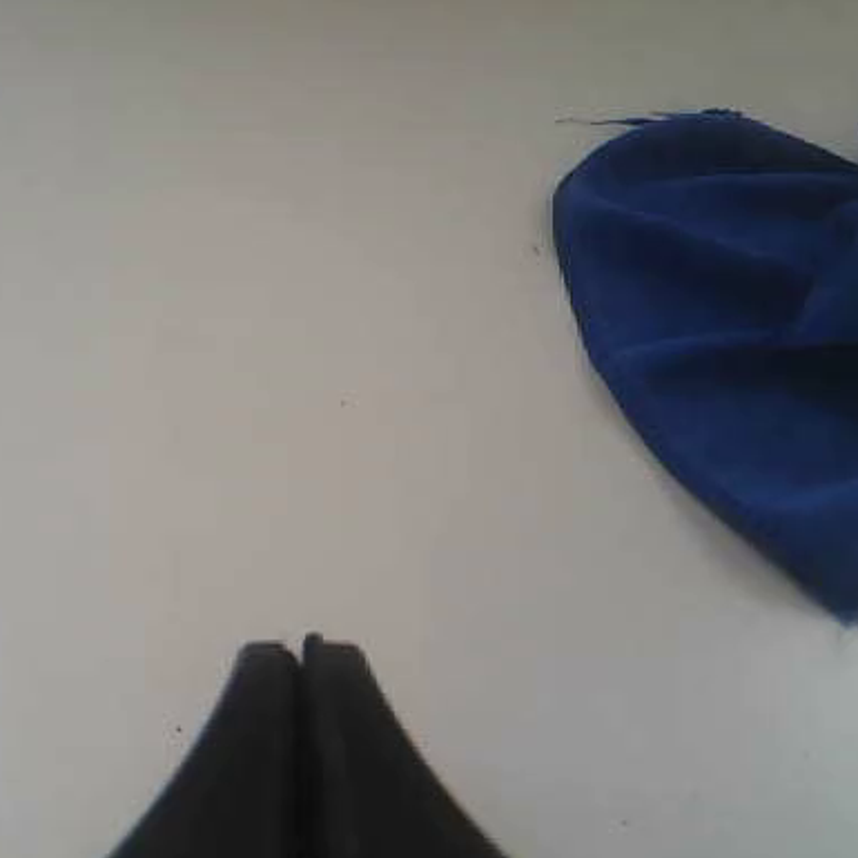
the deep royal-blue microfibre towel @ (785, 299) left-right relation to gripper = right
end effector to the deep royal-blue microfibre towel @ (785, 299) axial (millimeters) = 248
